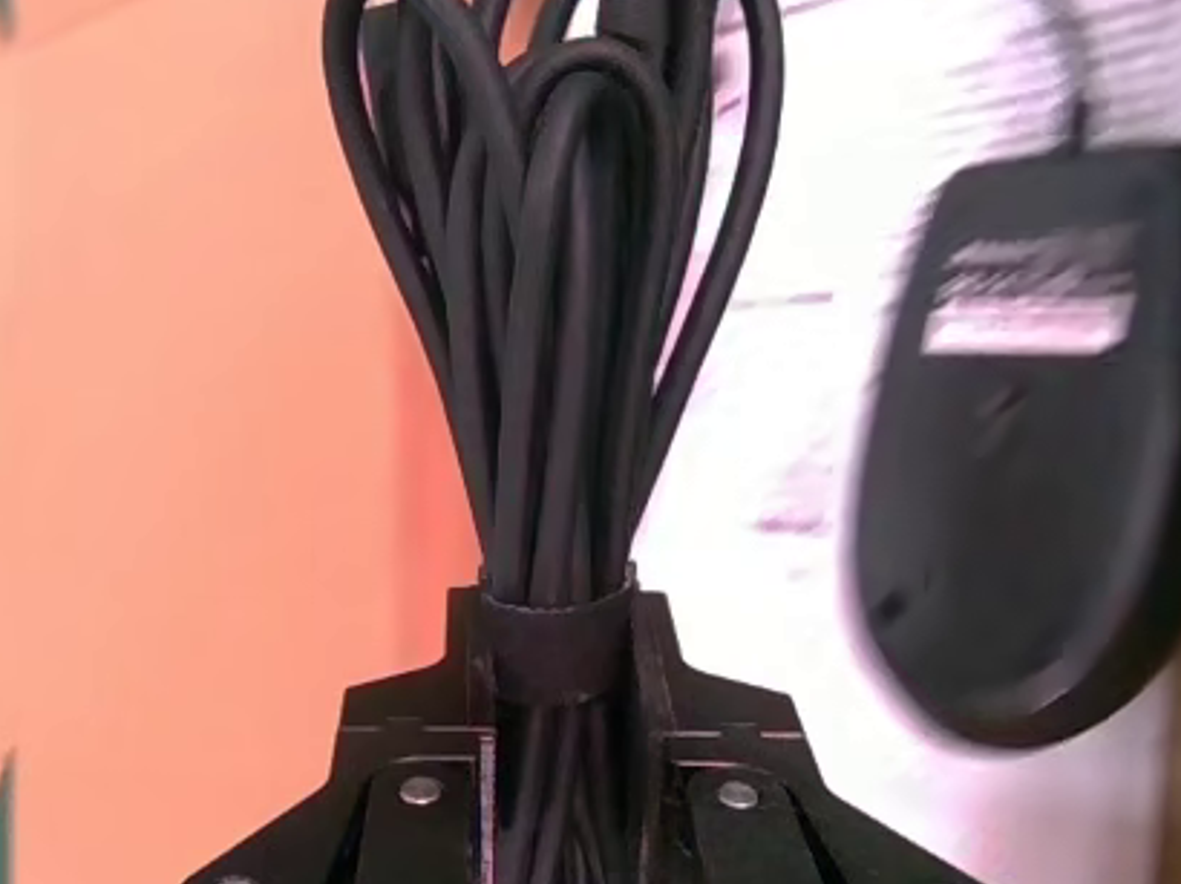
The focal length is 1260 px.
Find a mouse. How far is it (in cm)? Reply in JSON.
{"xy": [1038, 439], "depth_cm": 21.0}
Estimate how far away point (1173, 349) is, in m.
0.192
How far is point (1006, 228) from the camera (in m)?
0.214
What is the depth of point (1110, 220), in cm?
20.1
